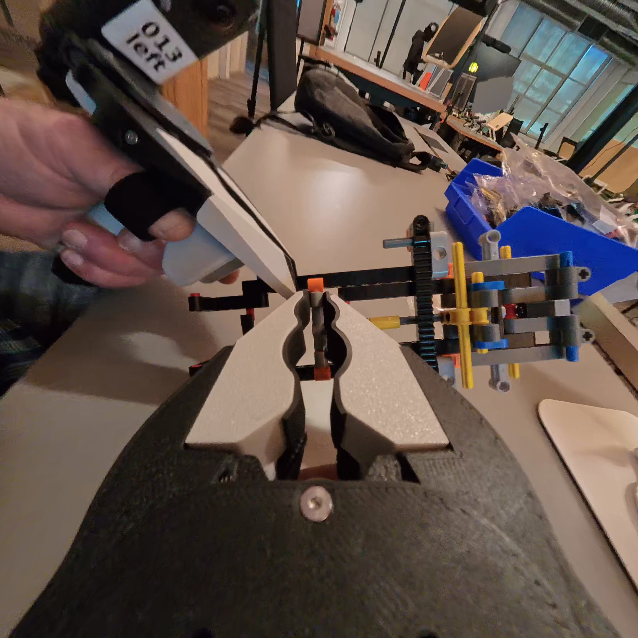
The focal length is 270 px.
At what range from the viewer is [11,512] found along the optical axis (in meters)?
0.116

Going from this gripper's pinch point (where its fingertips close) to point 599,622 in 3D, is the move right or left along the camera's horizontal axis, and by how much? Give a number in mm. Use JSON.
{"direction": "right", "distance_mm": 42}

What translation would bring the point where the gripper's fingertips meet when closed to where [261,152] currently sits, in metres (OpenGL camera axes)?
(-0.104, 0.282, -0.326)

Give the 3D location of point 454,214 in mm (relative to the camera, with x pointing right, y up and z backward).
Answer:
(271, 210, -536)

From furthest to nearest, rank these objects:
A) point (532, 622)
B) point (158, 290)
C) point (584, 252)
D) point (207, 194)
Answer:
point (584, 252) → point (158, 290) → point (207, 194) → point (532, 622)

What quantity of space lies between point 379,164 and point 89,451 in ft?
2.483

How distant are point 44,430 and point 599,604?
1.111ft

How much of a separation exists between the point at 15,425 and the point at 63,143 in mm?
140

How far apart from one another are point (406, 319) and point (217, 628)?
5.21 inches

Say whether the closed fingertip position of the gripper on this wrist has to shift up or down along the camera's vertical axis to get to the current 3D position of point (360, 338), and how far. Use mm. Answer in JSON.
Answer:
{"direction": "down", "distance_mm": 22}

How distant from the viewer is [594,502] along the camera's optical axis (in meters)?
0.210

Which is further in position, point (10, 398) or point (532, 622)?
point (10, 398)

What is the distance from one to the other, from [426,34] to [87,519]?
5745mm

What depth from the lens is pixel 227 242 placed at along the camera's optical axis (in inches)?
5.24

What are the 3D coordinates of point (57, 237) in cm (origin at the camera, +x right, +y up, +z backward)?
(-15.8, 4.9, -16.2)

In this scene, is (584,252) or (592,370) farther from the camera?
(584,252)

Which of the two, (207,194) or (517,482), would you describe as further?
(207,194)

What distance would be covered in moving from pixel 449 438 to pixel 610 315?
2.142ft

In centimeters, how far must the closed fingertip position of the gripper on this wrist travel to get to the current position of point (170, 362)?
11.4

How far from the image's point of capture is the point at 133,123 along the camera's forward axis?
0.369 ft

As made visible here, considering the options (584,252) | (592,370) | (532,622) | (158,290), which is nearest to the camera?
(532,622)

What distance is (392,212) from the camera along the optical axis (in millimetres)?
486

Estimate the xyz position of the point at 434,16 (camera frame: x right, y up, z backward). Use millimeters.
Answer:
(2020, 5297, -4681)

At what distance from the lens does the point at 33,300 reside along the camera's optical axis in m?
0.225

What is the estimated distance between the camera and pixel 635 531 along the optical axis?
0.204 m

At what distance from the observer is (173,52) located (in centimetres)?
15.4

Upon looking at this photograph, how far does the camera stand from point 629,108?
70.8 cm
